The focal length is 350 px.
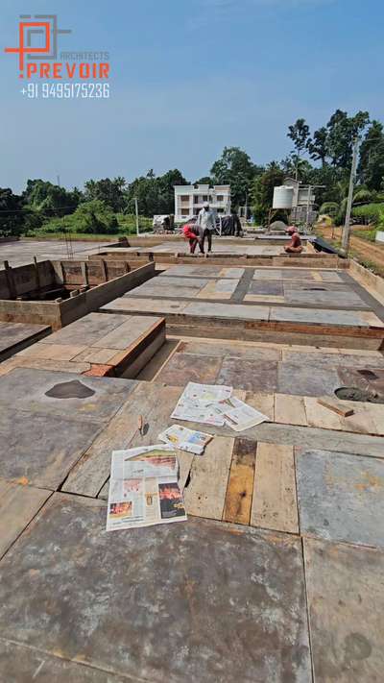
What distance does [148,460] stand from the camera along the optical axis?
11.7 feet

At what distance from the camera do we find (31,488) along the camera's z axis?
3.28m

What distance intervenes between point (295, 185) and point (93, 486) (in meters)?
42.0

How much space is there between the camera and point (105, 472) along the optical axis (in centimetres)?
343

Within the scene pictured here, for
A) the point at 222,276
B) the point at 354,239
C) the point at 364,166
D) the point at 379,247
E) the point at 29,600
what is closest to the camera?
the point at 29,600

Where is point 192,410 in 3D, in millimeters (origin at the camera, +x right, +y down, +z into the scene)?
(6, 871, 4438)

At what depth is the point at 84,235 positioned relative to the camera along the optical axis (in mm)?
39938

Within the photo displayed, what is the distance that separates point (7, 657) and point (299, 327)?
25.5 feet

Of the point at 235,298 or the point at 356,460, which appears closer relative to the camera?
the point at 356,460

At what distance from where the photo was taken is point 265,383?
6195 mm

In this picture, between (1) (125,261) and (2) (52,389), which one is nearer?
(2) (52,389)

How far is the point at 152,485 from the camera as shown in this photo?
3229 millimetres

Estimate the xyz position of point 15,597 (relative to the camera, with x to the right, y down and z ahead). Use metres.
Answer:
(-1.19, 1.73, 2.39)

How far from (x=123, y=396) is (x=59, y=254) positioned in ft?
72.3

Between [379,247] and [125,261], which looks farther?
[379,247]

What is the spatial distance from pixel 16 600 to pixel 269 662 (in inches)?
65.3

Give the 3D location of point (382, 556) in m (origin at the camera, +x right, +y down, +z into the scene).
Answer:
(1.41, 1.60, 2.61)

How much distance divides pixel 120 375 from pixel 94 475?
9.95 feet

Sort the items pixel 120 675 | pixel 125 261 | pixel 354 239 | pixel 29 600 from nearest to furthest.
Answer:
1. pixel 120 675
2. pixel 29 600
3. pixel 125 261
4. pixel 354 239

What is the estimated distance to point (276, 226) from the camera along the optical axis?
34.2 m

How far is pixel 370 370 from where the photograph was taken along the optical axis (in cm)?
658

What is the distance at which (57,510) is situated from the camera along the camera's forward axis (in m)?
3.05

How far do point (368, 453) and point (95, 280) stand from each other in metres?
16.0
